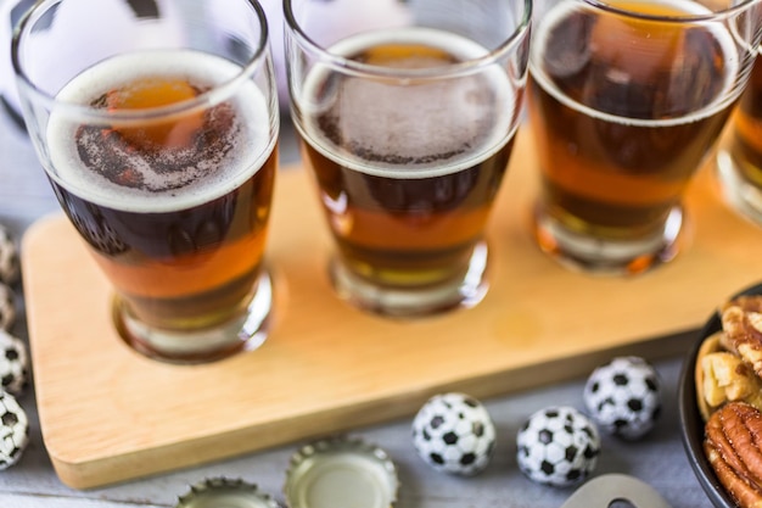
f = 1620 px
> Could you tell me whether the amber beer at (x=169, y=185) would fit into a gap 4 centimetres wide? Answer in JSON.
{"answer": false}
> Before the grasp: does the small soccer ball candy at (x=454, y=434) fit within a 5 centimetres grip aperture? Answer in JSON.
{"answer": true}
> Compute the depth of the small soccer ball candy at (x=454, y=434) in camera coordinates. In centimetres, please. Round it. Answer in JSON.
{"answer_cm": 45}
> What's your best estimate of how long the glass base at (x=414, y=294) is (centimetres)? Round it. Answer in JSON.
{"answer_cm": 5}
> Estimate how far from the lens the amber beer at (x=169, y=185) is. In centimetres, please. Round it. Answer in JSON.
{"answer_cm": 43}
